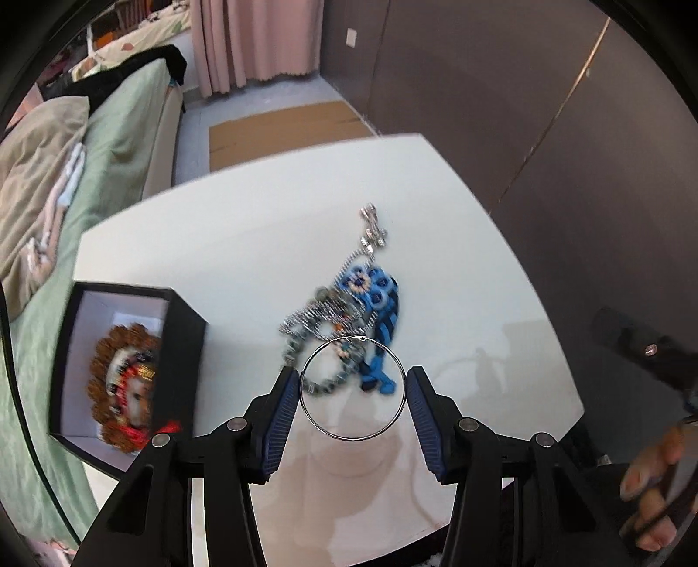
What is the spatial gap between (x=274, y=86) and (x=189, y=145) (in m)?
0.664

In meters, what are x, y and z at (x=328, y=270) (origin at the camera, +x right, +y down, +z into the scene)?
(-0.017, -0.025, 0.201)

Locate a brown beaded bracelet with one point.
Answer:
[97, 390]

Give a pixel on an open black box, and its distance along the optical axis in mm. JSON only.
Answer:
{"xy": [183, 349], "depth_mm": 138}

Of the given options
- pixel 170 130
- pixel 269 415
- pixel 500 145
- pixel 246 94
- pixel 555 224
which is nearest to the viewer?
pixel 269 415

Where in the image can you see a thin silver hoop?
[351,430]

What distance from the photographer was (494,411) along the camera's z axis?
0.550ft

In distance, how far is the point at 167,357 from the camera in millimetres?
119

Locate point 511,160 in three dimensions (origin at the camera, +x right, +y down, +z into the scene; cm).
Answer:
(37.1, -33.0, 47.6)

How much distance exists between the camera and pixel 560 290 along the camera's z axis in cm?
47.1

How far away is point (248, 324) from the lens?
0.179 meters

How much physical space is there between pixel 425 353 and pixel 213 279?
0.169 metres

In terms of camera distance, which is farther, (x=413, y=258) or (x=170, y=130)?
(x=170, y=130)

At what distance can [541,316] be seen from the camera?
0.200 m

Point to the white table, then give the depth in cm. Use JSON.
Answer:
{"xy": [244, 244], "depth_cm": 20.3}

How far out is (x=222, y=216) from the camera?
0.693 feet

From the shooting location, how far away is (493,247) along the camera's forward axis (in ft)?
0.732

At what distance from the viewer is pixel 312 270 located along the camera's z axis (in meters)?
0.199

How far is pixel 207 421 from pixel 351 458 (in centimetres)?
9.9

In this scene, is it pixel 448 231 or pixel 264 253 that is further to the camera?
pixel 448 231

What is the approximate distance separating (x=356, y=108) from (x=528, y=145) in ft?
3.010
